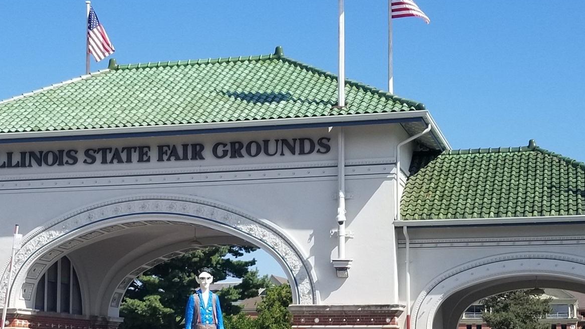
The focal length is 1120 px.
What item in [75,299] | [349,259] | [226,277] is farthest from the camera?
[226,277]

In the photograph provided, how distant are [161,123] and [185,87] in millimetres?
2952

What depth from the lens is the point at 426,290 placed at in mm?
24921

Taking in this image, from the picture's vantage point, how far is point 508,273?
81.1 feet

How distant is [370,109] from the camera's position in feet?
80.4

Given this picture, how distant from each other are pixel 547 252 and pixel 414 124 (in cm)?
397

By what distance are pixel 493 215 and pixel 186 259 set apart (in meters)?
25.2

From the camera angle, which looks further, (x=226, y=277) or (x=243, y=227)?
(x=226, y=277)

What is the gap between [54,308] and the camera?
2874cm

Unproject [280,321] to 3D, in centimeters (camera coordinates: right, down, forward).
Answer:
(-58, 757, 5396)

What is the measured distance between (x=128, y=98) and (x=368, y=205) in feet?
22.2

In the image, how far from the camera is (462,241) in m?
25.0

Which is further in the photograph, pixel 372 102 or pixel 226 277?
pixel 226 277

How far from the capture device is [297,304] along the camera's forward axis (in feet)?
80.8

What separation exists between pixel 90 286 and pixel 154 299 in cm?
1608

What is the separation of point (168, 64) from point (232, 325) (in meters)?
30.6

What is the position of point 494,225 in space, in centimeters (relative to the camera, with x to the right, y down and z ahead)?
(435, 132, 2469)

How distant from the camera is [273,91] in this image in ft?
87.4

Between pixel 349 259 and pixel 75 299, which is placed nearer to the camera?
pixel 349 259

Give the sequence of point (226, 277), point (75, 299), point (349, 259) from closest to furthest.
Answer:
point (349, 259) < point (75, 299) < point (226, 277)

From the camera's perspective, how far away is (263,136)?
25428mm

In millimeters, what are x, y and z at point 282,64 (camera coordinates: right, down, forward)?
(-247, -2545, 28751)

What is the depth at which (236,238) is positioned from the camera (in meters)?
26.9
